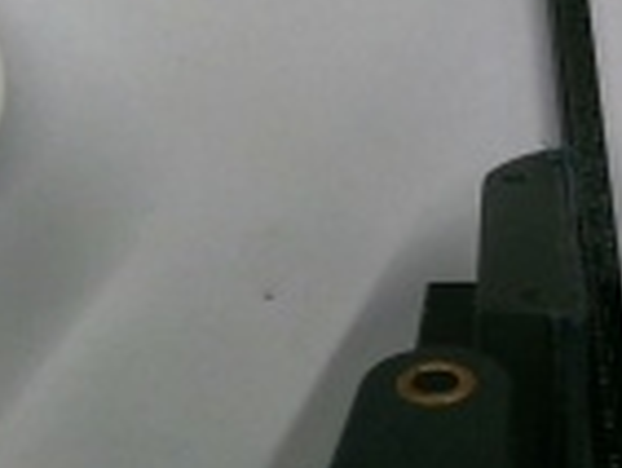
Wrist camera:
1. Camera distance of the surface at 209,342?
11.5 cm.
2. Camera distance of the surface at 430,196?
12.1 cm.
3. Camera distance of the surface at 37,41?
13.5 cm.
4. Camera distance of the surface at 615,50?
13.0 cm.
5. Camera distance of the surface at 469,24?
13.3 cm.
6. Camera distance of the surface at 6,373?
11.5 cm.
